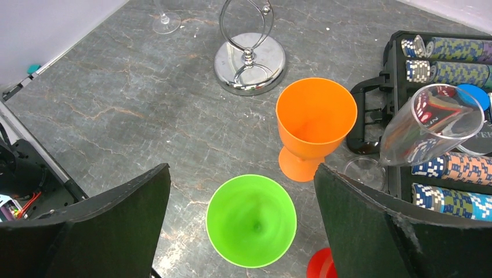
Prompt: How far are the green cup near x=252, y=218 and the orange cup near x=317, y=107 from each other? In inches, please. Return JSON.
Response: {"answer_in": 6.5}

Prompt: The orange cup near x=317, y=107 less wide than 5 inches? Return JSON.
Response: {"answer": true}

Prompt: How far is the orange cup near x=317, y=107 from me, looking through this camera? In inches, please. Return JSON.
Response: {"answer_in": 12.6}

